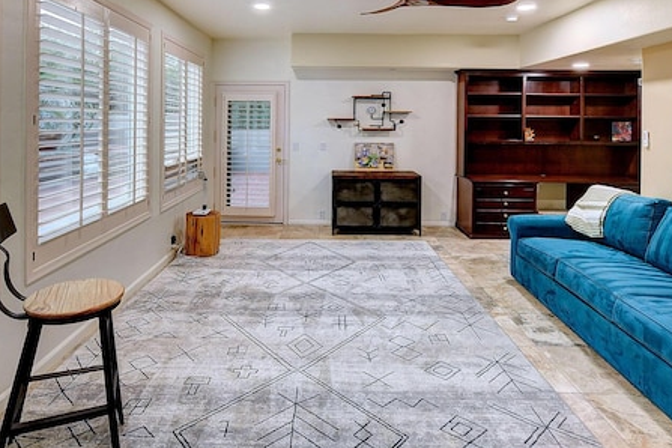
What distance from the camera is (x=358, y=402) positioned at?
2.64 meters

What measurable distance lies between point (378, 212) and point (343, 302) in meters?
2.99

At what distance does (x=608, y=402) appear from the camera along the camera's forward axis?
8.82ft

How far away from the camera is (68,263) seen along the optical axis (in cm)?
320

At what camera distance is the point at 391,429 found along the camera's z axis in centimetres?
239

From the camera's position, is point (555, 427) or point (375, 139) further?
point (375, 139)

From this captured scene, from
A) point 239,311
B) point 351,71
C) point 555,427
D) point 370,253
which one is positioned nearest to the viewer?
point 555,427

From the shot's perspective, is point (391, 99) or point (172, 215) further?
point (391, 99)

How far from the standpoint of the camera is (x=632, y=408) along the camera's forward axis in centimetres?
263

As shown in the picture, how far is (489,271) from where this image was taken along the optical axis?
521cm

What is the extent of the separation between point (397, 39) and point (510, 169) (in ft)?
8.24

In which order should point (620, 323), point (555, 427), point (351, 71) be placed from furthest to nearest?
1. point (351, 71)
2. point (620, 323)
3. point (555, 427)

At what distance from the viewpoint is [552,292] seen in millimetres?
3897

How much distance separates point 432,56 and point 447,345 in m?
4.52

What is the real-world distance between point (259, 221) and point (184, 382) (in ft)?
16.1

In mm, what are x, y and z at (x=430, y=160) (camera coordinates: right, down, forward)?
(1405, -953, 7506)

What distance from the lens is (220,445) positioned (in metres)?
2.23

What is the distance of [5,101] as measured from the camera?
2513mm

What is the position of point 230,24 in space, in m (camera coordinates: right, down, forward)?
(-1.29, -2.44, 6.11)

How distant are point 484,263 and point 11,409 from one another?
15.1 ft

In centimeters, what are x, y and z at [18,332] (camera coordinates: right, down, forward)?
(-167, 57, 265)

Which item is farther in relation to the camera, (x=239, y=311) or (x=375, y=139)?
(x=375, y=139)

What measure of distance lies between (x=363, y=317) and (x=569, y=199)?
201 inches
